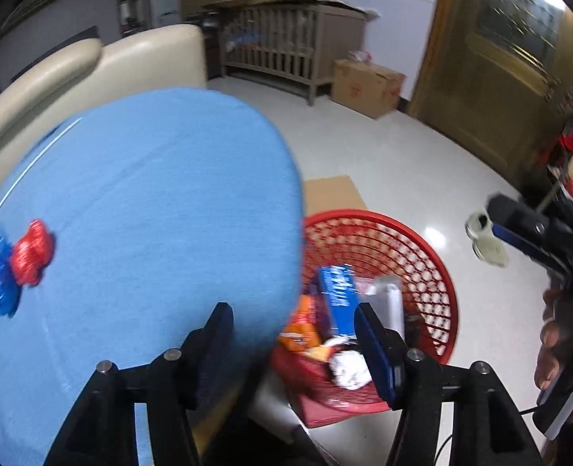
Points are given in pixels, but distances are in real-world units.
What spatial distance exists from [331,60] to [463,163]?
4.167ft

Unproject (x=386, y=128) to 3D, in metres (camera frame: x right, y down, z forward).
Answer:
(0.737, -0.786, 1.599)

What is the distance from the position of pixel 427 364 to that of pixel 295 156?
133.4cm

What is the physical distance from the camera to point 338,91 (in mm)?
1703

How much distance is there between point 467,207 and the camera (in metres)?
1.15

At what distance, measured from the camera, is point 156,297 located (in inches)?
7.14

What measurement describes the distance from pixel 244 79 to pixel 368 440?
2.88m

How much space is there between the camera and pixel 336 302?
0.849 ft

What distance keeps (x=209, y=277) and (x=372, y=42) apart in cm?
230.9

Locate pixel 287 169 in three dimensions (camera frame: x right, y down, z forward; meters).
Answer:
(0.001, -0.075, 0.281)

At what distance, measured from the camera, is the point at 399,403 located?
0.06 m

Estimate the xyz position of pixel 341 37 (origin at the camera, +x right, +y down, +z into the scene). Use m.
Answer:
(0.404, -1.502, 1.387)

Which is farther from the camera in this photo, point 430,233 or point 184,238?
point 430,233

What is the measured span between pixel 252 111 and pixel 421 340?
432 millimetres

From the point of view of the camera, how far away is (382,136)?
1525 millimetres

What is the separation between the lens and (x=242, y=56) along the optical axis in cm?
184.1

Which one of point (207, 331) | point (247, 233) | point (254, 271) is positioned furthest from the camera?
point (247, 233)

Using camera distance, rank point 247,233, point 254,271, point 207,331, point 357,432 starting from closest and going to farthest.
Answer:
point 207,331 → point 254,271 → point 247,233 → point 357,432

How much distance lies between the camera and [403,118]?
1760 millimetres

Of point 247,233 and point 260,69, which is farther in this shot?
point 260,69

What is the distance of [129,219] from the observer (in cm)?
23.2

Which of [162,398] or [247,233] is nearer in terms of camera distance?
[162,398]

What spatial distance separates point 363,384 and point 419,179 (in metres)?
1.33
